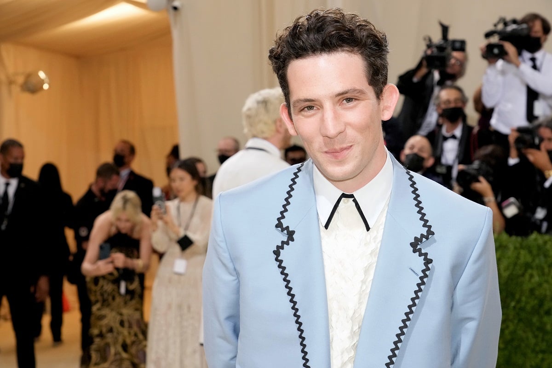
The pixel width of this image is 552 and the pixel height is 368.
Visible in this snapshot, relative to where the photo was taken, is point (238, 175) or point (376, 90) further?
point (238, 175)

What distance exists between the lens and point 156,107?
9.58 metres

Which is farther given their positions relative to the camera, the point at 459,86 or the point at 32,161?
the point at 32,161

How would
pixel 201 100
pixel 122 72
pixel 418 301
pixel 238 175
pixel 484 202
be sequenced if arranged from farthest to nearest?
pixel 122 72 → pixel 201 100 → pixel 484 202 → pixel 238 175 → pixel 418 301

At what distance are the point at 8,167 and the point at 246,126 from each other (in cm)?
281

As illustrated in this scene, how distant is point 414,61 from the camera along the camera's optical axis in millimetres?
4805

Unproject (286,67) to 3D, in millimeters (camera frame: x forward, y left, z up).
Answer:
(1355, -21, 234)

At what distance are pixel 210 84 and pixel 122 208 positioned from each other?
1284mm

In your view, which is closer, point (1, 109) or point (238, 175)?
point (238, 175)

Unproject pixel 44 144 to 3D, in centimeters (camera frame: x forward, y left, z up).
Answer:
(898, 309, 53)

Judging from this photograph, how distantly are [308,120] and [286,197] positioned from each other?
196 mm

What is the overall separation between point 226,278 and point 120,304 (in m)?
3.35

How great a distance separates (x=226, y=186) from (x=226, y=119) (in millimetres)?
2302

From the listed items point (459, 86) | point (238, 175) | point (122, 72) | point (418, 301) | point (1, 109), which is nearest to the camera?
point (418, 301)

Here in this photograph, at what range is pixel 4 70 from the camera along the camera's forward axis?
8.01 meters

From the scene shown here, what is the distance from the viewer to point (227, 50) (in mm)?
5320

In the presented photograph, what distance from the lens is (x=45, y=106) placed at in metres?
8.98

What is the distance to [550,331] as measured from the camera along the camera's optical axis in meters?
3.11

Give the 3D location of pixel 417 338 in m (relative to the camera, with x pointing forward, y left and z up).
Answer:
(1.31, -0.27, -0.30)

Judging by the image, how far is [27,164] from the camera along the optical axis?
8570 millimetres

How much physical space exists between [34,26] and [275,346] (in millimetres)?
6451

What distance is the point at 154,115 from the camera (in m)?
9.59

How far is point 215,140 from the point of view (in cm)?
539
